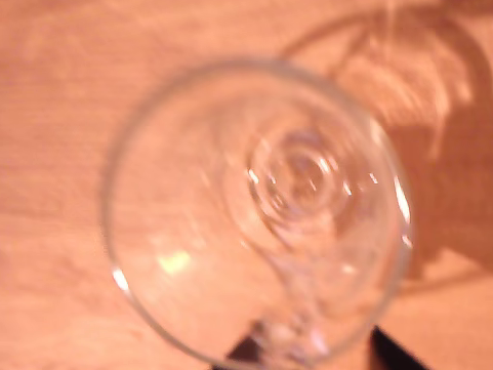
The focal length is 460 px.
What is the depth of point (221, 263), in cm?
21.6
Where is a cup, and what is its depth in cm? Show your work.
Location: (213, 200)
Opposite edges: (124, 128), (388, 305)
Size in pixels = √((388 − 124)² + (305 − 128)²) = 318 px
True size ≈ 14.2 cm
Depth = focal length × true size ÷ size in pixels = 460 × 14.2 ÷ 318 = 20.5 cm
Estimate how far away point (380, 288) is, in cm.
21.2
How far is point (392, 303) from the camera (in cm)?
21.3
